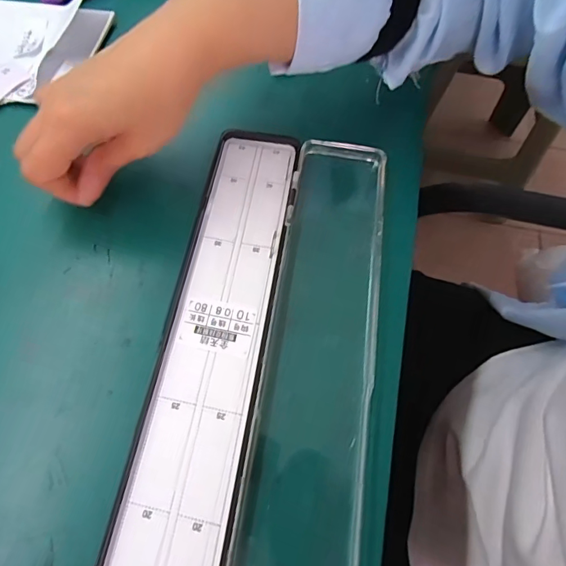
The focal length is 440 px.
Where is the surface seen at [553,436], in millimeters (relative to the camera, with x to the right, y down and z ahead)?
(139, 81, 261)

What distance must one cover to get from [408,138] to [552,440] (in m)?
0.22

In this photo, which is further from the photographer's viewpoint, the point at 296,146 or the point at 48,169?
the point at 296,146

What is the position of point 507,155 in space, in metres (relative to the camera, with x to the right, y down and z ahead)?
(0.581, -0.344, 1.278)

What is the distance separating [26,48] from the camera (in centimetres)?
33.2

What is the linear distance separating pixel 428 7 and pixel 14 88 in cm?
29.1

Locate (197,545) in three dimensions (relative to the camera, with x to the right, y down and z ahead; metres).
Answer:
(-0.040, 0.116, 0.194)

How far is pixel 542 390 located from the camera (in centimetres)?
30.7

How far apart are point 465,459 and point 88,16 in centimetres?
46.2

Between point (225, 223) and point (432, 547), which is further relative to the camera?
point (432, 547)

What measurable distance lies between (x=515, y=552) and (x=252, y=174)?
0.28 m

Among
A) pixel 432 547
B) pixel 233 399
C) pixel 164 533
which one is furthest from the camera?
pixel 432 547

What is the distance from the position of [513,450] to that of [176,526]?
0.23 metres

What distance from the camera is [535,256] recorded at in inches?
29.64

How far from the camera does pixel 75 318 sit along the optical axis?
24.0 cm

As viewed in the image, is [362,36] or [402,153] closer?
[362,36]

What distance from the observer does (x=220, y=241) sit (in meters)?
0.27

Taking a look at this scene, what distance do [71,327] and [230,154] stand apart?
156mm

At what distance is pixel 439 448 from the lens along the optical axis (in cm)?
37.3

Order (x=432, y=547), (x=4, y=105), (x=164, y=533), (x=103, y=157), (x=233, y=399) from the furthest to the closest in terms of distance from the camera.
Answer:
(x=432, y=547) → (x=4, y=105) → (x=103, y=157) → (x=233, y=399) → (x=164, y=533)

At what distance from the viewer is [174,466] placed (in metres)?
0.21

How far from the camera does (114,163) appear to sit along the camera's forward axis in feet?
0.84

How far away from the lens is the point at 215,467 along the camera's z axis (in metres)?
0.21
